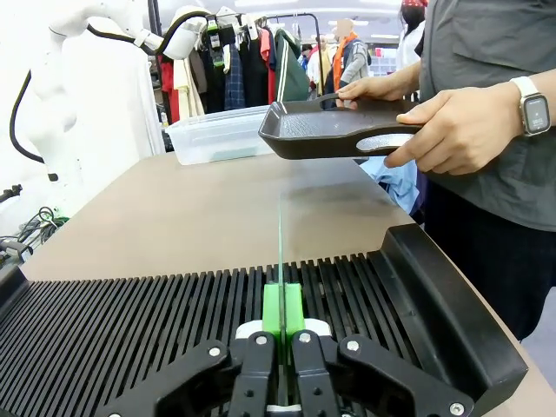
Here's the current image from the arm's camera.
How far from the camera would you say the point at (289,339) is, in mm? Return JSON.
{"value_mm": 126}
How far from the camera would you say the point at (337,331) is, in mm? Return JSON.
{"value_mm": 210}
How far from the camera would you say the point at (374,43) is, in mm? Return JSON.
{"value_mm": 8386}
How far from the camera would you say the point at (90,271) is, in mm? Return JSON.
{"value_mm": 338}
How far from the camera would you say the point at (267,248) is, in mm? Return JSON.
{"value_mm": 350}
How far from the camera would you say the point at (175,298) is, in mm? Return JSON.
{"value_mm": 263}
